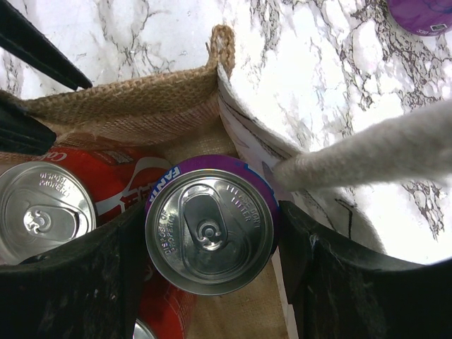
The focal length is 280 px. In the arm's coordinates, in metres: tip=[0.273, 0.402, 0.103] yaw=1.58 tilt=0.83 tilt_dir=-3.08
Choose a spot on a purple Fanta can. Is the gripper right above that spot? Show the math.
Purple Fanta can: at (210, 232)
Where the gripper would land: (214, 204)
Offset right in the image ≈ 0.001 m
Offset up in the image ≈ -0.006 m
Image right, in the arm's axes = (cos(yaw), sin(yaw)) = (cos(1.58), sin(1.58)) = (-0.009, 1.000)
Image up, in the arm's axes = (-sin(yaw), cos(yaw)) = (-1.000, -0.009)
Move = offset right · image right + offset up · image up = 0.001 · (-0.009, 1.000) + (-0.006) · (-1.000, -0.009) = (0.006, 0.001) m
Goal = tip + move = (0.273, 0.402) + (0.006, 0.001) = (0.279, 0.403) m
Distance to move = √(0.006² + 0.001²) = 0.006 m
Lined up (within 0.02 m)? 0.006 < 0.02, so yes
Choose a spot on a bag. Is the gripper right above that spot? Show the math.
Bag: at (141, 106)
Where the gripper would land: (214, 204)
Offset right in the image ≈ -0.020 m
Offset up in the image ≈ 0.042 m
Image right, in the arm's axes = (cos(yaw), sin(yaw)) = (cos(1.58), sin(1.58)) = (-0.009, 1.000)
Image up, in the arm's axes = (-sin(yaw), cos(yaw)) = (-1.000, -0.009)
Move = offset right · image right + offset up · image up = -0.020 · (-0.009, 1.000) + 0.042 · (-1.000, -0.009) = (-0.042, -0.020) m
Goal = tip + move = (0.273, 0.402) + (-0.042, -0.020) = (0.231, 0.382) m
Distance to move = √((-0.042)² + (-0.020)²) = 0.047 m
Lined up (within 0.02 m)? 0.047 ≥ 0.02, so no
